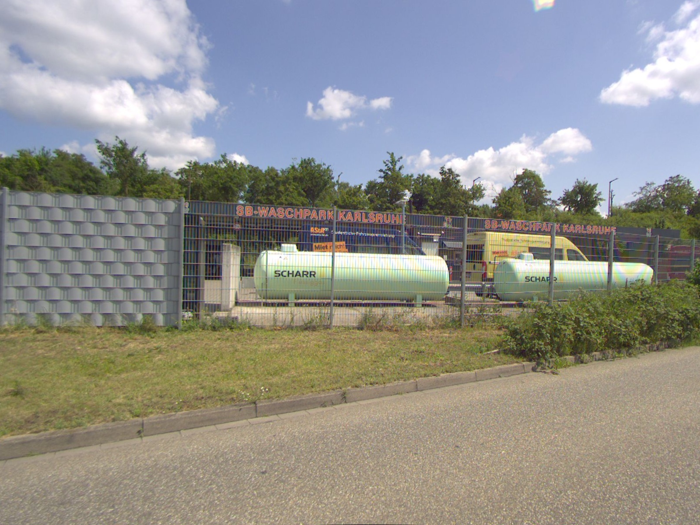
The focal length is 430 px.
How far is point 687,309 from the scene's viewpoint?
8.39 metres

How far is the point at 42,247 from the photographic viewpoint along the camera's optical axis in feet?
22.8

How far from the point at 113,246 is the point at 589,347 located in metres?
8.09

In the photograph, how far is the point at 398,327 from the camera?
7.81m

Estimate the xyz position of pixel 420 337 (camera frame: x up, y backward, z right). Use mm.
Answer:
(-1208, -7097, 1177)

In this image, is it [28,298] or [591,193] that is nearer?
[28,298]

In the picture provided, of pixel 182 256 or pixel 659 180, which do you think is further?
pixel 659 180

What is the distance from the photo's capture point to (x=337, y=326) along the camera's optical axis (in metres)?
7.57

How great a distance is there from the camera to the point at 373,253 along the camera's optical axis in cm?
1171

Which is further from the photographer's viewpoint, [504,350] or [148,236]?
[148,236]

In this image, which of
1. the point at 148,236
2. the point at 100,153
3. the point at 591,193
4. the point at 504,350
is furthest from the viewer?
the point at 591,193

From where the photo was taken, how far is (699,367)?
6.28m

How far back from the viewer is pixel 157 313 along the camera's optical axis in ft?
23.8

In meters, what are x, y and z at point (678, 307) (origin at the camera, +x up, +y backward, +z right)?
(-0.91, -8.62, 6.85)

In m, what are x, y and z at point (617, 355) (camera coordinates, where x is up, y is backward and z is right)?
(-1.52, -7.06, 4.54)

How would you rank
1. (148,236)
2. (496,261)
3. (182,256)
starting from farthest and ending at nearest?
(496,261), (182,256), (148,236)

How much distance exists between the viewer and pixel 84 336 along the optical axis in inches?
257

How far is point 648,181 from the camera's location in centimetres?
7707

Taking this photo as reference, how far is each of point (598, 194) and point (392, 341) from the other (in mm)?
80225

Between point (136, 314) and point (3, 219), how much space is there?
232 centimetres

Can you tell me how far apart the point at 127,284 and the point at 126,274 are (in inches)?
5.9

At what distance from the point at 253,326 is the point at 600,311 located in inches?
245

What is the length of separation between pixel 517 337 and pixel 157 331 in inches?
222
